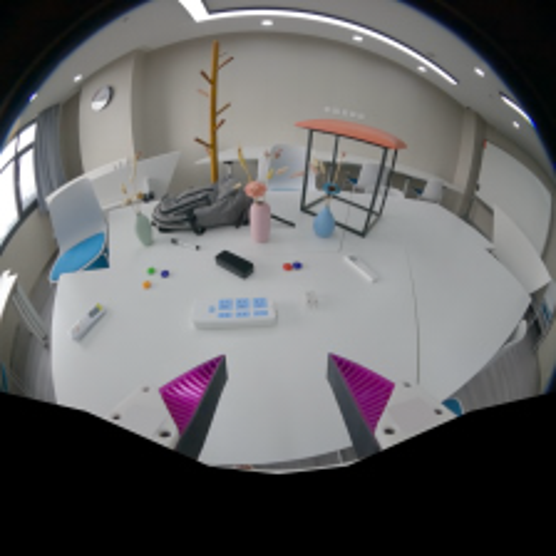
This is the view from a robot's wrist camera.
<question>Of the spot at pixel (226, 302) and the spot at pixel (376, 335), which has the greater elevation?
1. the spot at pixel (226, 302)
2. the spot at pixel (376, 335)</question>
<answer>1. the spot at pixel (226, 302)</answer>
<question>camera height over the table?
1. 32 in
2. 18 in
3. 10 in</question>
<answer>2. 18 in</answer>
